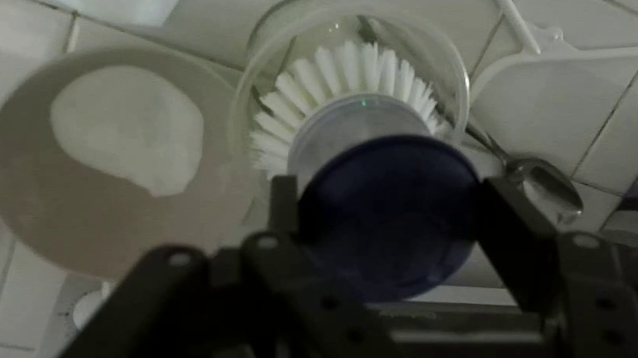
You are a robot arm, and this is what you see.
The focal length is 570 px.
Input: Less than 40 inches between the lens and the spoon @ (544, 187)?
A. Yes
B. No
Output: A
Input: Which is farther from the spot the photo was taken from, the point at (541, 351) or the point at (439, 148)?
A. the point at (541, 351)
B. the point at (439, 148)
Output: B
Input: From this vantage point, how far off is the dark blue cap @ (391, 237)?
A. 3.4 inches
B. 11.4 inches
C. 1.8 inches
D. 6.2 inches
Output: D
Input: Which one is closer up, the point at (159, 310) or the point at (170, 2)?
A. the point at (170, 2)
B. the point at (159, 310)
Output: B
